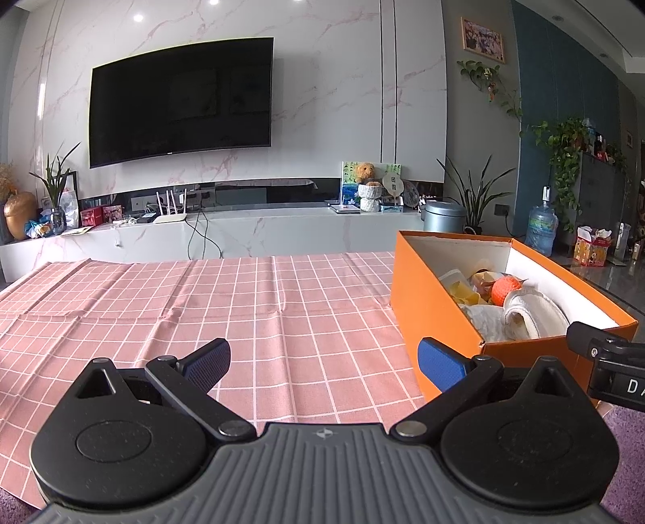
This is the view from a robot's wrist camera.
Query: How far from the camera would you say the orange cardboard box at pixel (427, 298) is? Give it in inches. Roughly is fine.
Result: 11
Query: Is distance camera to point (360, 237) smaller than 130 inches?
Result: yes
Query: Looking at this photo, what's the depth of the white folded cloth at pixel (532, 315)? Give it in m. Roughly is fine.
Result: 0.22
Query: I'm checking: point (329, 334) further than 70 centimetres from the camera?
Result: no
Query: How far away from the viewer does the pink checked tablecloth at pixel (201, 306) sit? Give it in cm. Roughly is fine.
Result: 44
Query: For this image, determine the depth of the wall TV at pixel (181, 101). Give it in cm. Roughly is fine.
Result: 138
